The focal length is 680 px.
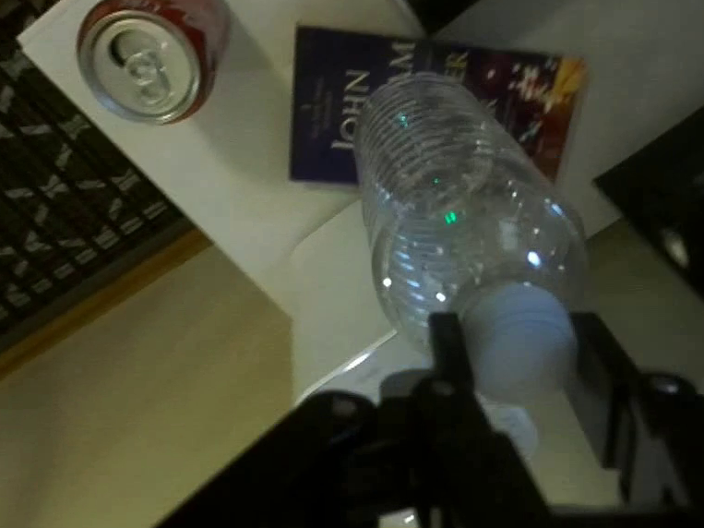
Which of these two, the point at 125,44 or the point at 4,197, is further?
the point at 4,197

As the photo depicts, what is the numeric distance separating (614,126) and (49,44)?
0.393 m

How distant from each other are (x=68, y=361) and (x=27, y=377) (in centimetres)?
12.3

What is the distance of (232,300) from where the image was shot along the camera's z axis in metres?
1.054

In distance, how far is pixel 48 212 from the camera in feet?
4.185

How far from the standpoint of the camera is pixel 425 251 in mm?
183

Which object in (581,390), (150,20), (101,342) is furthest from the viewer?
(101,342)

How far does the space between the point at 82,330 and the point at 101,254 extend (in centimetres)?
15.6

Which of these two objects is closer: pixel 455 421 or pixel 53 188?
pixel 455 421

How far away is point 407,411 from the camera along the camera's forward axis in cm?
12.6

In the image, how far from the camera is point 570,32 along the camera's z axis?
452 millimetres

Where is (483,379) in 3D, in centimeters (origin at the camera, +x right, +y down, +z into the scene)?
(3.1, 2.7, 15.4)

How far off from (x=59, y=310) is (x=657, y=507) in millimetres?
1399

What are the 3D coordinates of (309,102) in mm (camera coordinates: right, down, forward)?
(-27, -104, 443)

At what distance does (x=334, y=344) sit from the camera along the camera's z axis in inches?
14.82

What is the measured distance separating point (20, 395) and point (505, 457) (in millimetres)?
1367

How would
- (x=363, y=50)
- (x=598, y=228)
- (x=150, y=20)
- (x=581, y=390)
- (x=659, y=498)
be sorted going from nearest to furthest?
1. (x=659, y=498)
2. (x=581, y=390)
3. (x=150, y=20)
4. (x=363, y=50)
5. (x=598, y=228)

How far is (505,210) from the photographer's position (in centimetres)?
18.0

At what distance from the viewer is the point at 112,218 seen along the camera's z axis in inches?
50.89

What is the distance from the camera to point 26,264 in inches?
52.09

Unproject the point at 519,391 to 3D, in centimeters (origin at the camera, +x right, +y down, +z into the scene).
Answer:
(3.9, 3.0, 15.5)

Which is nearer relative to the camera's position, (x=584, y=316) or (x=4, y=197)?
(x=584, y=316)

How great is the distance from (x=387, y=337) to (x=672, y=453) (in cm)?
25.3
